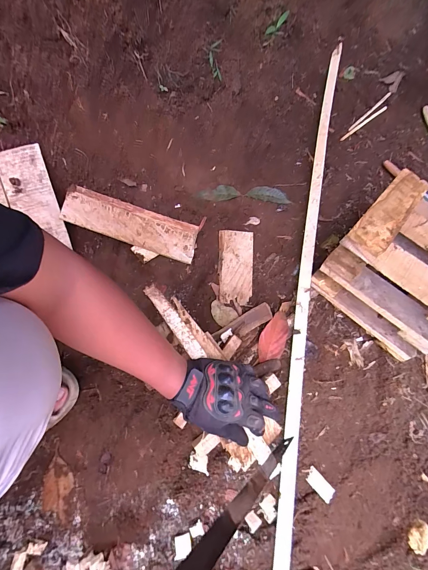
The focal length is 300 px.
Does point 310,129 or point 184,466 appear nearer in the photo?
point 184,466

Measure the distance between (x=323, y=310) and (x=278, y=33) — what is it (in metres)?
0.691

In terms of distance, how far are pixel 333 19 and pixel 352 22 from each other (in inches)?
2.86

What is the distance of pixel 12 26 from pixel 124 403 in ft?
2.437

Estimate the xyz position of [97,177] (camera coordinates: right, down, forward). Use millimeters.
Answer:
(-262, -242, 662)

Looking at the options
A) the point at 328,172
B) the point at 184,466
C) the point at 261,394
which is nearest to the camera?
the point at 261,394

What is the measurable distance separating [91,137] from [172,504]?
0.745 metres

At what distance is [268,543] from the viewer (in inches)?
19.55

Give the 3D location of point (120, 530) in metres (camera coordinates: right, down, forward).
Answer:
(-0.155, 0.405, 0.486)

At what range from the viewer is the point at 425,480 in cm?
56.3

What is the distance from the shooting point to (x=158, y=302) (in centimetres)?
50.6

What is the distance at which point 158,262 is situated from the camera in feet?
2.103

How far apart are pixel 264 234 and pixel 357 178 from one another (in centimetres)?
32.0

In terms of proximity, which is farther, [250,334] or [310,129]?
[310,129]

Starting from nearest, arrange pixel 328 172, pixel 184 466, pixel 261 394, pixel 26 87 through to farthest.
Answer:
pixel 261 394, pixel 184 466, pixel 26 87, pixel 328 172

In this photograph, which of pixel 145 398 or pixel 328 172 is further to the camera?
pixel 328 172

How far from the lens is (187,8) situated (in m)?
0.638

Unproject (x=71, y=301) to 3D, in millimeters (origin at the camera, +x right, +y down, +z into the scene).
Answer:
(-144, 17, 299)

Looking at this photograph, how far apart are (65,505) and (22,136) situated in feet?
2.404

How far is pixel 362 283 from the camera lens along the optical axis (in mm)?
556

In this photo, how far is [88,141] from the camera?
0.650 metres

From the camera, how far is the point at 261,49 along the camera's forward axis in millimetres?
738

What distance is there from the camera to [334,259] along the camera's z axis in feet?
1.801
